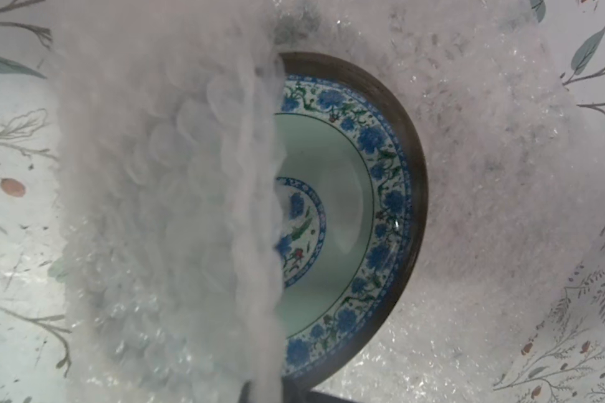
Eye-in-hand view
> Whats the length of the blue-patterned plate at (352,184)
Roughly 0.129 m at its longest.
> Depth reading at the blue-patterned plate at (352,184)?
About 0.193 m from the camera.
